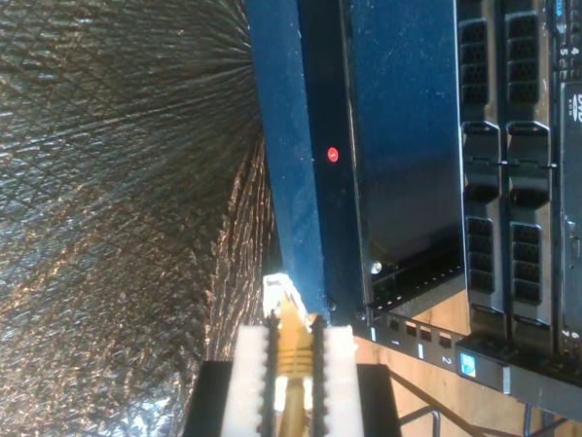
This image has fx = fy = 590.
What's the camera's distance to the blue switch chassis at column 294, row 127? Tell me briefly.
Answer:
Depth: 433mm.
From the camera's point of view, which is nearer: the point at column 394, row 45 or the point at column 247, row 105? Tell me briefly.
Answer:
The point at column 247, row 105 is closer to the camera.
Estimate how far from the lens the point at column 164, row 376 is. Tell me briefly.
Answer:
Approximately 332mm.
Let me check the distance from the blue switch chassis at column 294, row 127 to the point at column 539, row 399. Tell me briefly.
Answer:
Around 238mm.
